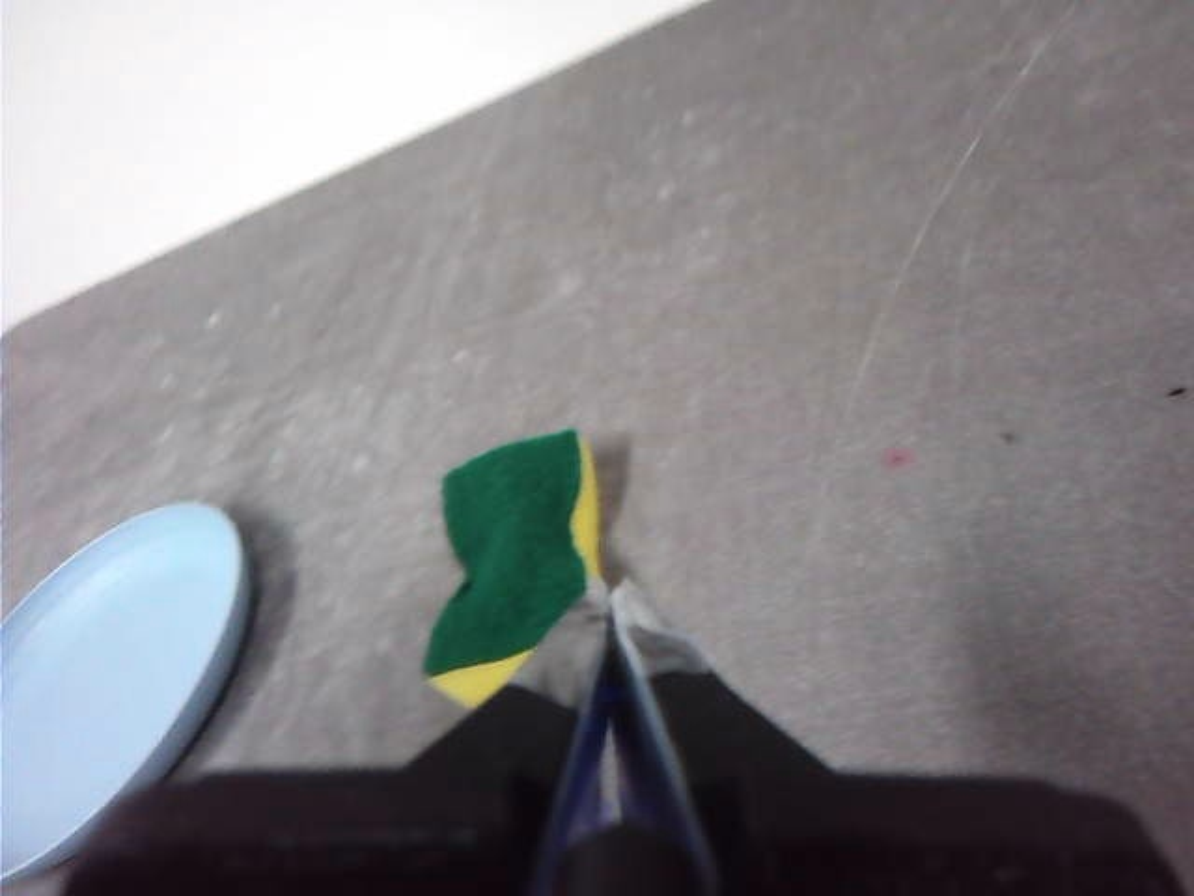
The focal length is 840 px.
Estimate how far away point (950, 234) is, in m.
0.37
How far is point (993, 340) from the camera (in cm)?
32.5
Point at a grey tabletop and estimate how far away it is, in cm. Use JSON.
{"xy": [933, 280], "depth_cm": 35.9}
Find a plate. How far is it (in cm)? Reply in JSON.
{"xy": [112, 661], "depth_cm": 43.6}
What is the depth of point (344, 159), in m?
0.80
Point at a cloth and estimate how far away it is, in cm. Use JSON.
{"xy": [513, 557], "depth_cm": 31.7}
